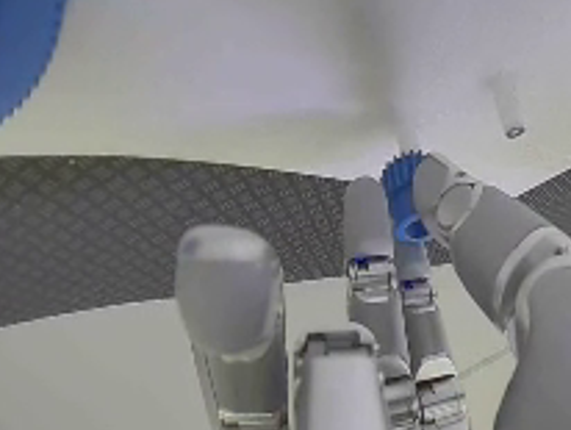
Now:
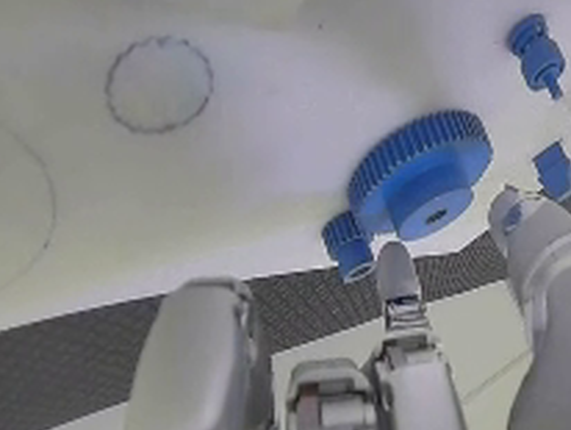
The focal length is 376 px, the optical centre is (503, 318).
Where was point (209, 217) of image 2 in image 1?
[262, 59]
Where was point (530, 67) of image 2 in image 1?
out of view
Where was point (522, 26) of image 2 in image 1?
out of view
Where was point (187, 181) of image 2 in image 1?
out of view
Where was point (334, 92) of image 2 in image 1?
out of view
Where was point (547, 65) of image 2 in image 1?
out of view
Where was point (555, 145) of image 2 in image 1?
out of view
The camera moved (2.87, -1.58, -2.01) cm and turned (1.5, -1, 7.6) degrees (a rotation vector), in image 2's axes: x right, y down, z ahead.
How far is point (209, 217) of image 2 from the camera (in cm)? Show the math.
In image 1: (262, 59)
Lens distortion: too large to triangulate
Depth: about 9.7 cm
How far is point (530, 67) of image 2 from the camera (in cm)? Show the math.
In image 1: out of view, so can't triangulate
Depth: about 10.5 cm
